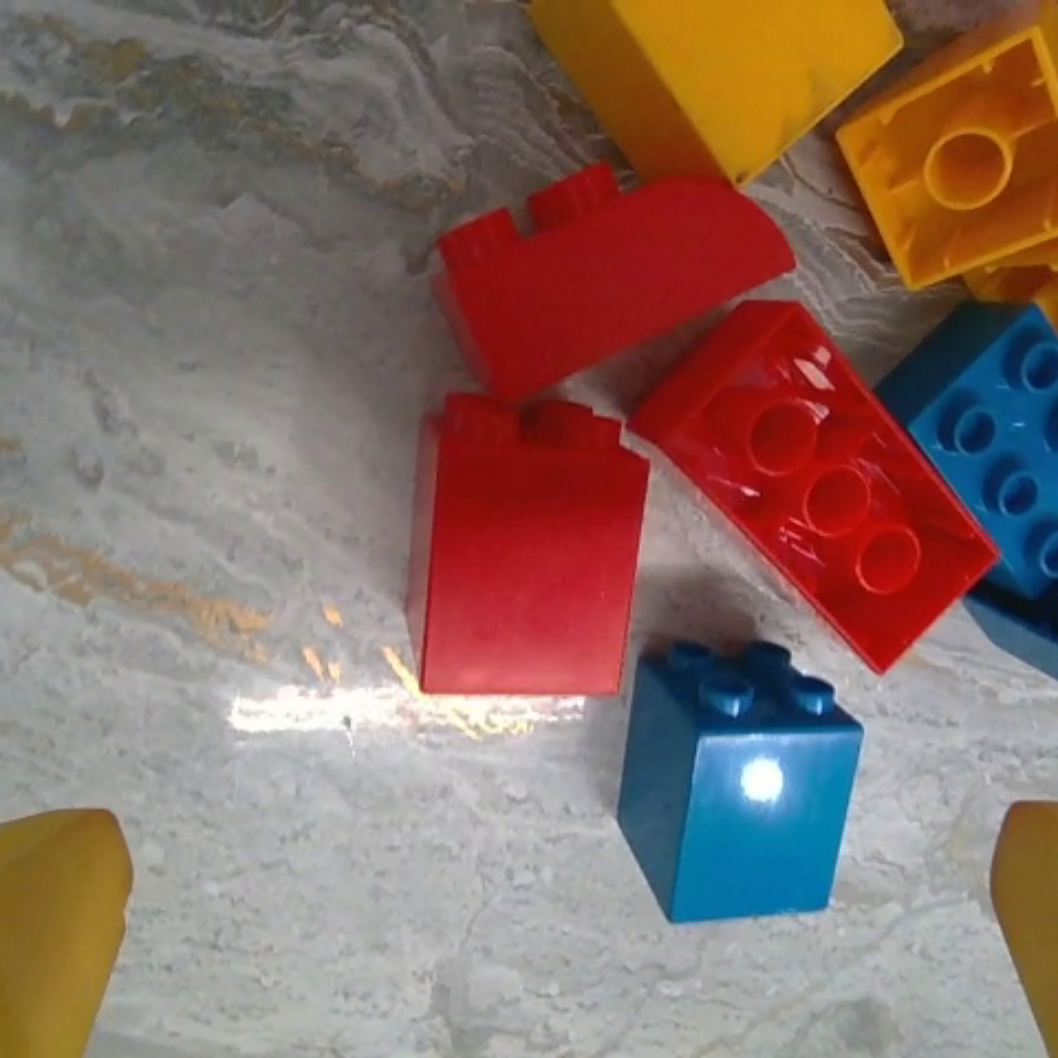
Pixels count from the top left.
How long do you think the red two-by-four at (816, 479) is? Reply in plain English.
About 0.066 m.
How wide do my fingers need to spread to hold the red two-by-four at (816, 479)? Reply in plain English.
Something like 0.031 m.
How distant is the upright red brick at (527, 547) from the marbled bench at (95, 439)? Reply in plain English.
Around 0.074 m, point to point.
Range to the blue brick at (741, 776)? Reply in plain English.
Estimated at 0.147 m.
